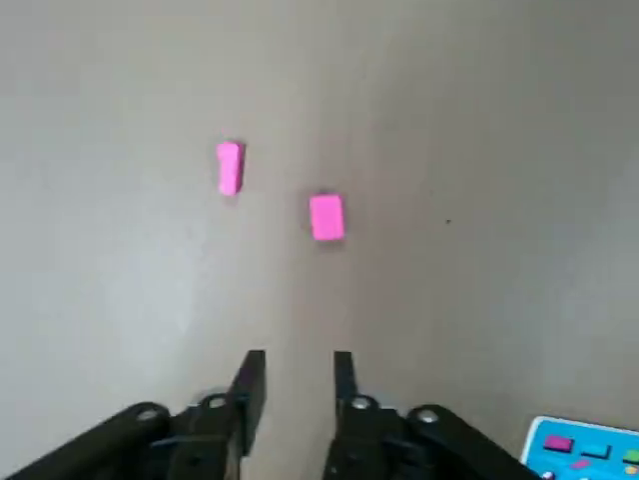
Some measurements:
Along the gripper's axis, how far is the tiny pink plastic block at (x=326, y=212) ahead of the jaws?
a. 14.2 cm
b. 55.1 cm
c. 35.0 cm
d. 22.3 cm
a. 14.2 cm
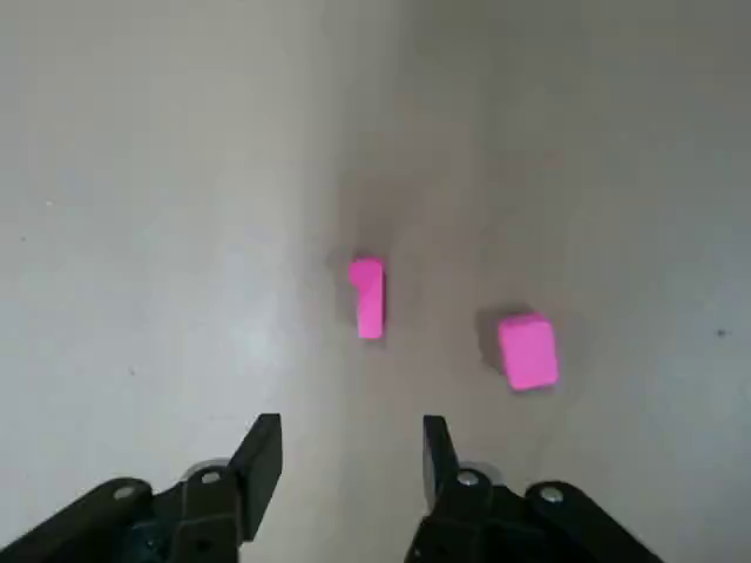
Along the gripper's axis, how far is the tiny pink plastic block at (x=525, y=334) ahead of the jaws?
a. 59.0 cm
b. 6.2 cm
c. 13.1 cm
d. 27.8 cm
b. 6.2 cm
